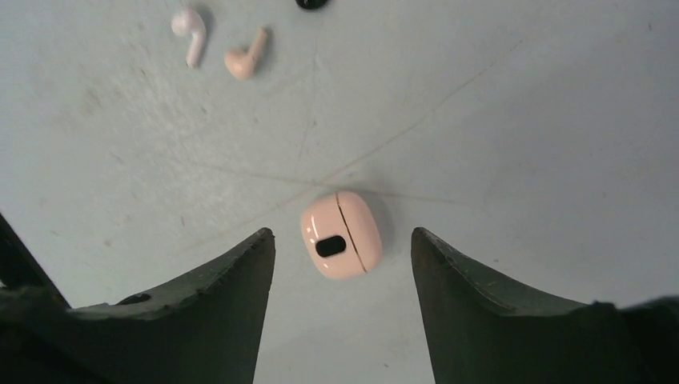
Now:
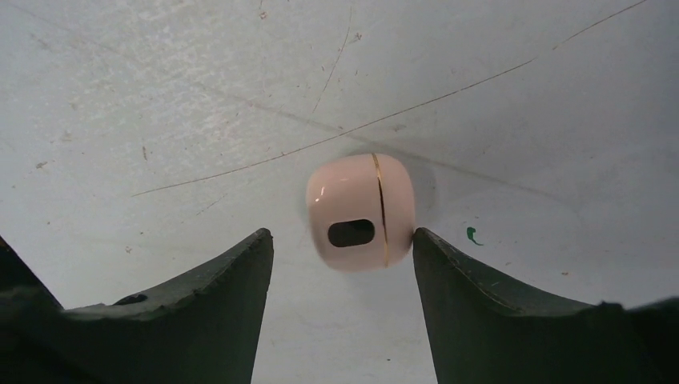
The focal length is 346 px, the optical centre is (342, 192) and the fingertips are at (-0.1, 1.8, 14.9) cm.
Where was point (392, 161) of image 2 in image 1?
[350, 195]
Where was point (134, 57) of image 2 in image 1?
[176, 157]
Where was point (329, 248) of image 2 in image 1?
[317, 260]
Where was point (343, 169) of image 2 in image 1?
[319, 205]
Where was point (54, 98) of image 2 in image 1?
[122, 193]
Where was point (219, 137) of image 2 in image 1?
[234, 201]
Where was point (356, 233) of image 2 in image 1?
[334, 246]
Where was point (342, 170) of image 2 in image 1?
[318, 206]
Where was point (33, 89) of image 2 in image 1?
[109, 189]
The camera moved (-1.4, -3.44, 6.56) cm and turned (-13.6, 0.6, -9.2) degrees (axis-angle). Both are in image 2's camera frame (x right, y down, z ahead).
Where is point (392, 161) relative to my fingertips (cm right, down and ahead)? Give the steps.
Match in image 1: (350, 195)
Lens distortion: small
Corrected for the turn = (350, 195) rotated by (13.6, -0.6, 9.2) degrees = (353, 113)
Shift in y = 113 − 161 = -48 px
Pixels from centre = 113 − 192 = -79 px
Depth = (focal length × move down − pixels from centre × move ahead) ÷ shift = (346 × (-3.44) − (-79) × 6.56) ÷ (-48) = (-1190.24 − (-518.24)) ÷ (-48) = -672 ÷ (-48) = 14.0 cm
Right of the camera = (x − centre x) × depth ÷ focal length = (392 − 342) × 14.0 ÷ 346 = 2.0 cm
Down from the camera = (y − centre y) × depth ÷ focal length = (161 − 192) × 14.0 ÷ 346 = -1.3 cm
Offset = (right, down, depth) − fingertips = (2.0, -1.3, 14.0) − (-0.1, 1.8, 14.9) = (2.1, -3.1, -0.9) cm
Would closing now pinch that exact spot? no
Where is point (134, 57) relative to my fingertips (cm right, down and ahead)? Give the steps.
Match in image 1: (176, 157)
Lens distortion: small
Corrected for the turn = (176, 157) rotated by (13.6, -0.6, 9.2) degrees = (176, 41)
Shift in x = 176 − 134 = 42 px
Pixels from centre = 176 − 342 = -166 px
Depth = (focal length × move right − pixels from centre × move ahead) ÷ shift = (346 × (-1.4) − (-166) × 6.56) ÷ 42 = (-484.4 − (-1088.96)) ÷ 42 = 604.56 ÷ 42 = 14.4 cm
Right of the camera ≈ -8.8 cm
Down from the camera ≈ -5.7 cm
Offset = (right, down, depth) − fingertips = (-8.8, -5.7, 14.4) − (-0.1, 1.8, 14.9) = (-8.7, -7.5, -0.5) cm
Would closing now pinch that exact spot? no
